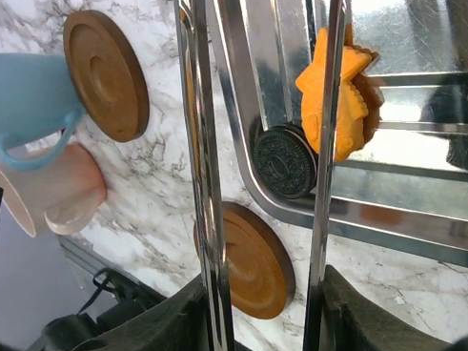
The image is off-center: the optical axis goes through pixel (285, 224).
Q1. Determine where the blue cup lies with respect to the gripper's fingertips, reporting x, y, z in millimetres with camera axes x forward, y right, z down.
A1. [180, -222, -130]

